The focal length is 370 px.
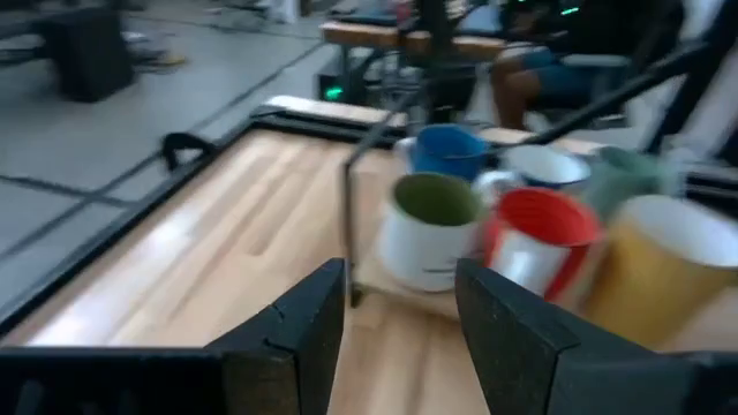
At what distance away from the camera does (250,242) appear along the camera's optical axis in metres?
0.493

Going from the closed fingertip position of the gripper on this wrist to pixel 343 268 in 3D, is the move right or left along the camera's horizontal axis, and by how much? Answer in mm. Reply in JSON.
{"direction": "left", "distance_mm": 18}

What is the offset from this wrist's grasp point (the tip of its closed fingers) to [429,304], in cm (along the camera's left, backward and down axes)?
(-4.9, -26.7, 7.6)

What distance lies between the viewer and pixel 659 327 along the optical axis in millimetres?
317

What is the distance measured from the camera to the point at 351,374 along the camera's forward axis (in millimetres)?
354

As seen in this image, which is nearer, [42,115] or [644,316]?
[644,316]

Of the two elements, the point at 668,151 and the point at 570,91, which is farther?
the point at 570,91

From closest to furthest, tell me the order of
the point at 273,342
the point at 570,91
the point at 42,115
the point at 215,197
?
the point at 273,342 → the point at 215,197 → the point at 570,91 → the point at 42,115

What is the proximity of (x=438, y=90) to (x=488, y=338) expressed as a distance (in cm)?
59.0

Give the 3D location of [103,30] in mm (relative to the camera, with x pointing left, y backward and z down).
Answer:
(2142, -2951, -1441)

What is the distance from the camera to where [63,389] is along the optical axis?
0.035 metres

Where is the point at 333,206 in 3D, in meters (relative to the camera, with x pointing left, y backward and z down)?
(0.057, -0.566, -0.006)

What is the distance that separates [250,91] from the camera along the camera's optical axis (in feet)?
11.059

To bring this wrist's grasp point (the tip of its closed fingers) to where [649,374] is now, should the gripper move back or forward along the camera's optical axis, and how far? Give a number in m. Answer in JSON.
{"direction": "back", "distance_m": 0.067}

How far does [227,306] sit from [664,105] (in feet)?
2.279

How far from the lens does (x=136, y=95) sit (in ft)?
10.361

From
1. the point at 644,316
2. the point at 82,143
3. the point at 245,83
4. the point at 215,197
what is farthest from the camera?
the point at 245,83

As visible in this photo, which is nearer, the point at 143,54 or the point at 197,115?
the point at 197,115

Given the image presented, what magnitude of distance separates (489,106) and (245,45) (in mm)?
3522

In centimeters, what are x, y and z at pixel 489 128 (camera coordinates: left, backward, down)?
(-25.5, -80.5, -17.8)

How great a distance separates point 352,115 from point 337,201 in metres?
0.310

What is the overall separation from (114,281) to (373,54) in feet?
7.329

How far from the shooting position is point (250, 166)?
648 millimetres

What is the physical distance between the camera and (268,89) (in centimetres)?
342.1

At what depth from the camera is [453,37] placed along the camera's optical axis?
0.635m

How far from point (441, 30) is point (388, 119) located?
321 millimetres

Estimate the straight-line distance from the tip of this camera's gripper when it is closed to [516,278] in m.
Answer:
0.220
